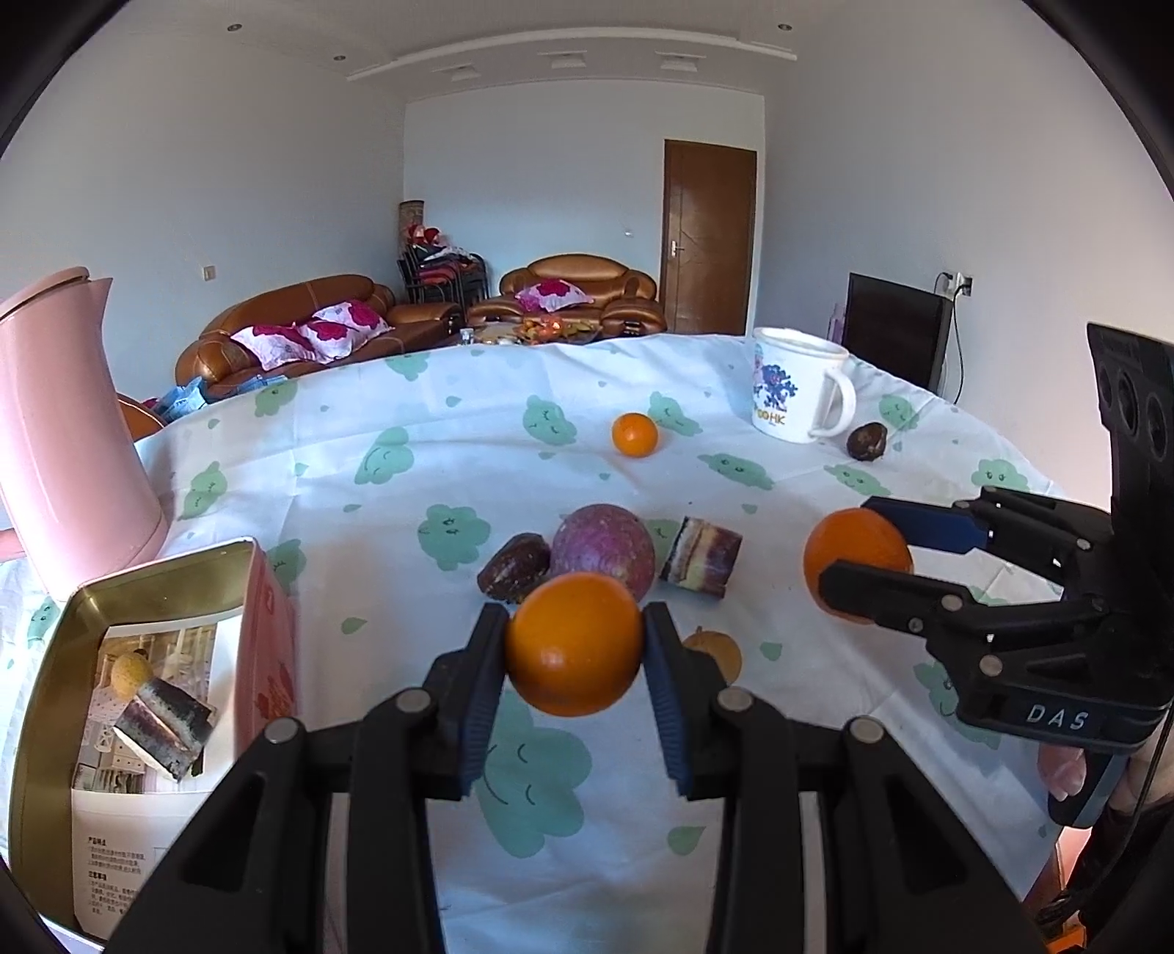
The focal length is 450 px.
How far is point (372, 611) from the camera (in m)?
0.207
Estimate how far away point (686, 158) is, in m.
3.206
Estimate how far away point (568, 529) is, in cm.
19.9
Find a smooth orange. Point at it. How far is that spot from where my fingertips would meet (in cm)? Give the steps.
Where the fingertips would meet: pixel (573, 619), depth: about 13.1 cm
Smooth orange: pixel (577, 634), depth: about 10.1 cm
Ahead = object depth - fingertip depth = 10.1 - 13.1 = -3.0 cm
Right of the fingertips: about 0.1 cm
Down from the fingertips: about -0.4 cm
Total distance = sqrt(ahead^2 + right^2 + down^2) = sqrt((-3.0)^2 + 0.1^2 + (-0.4)^2) = 3.0 cm
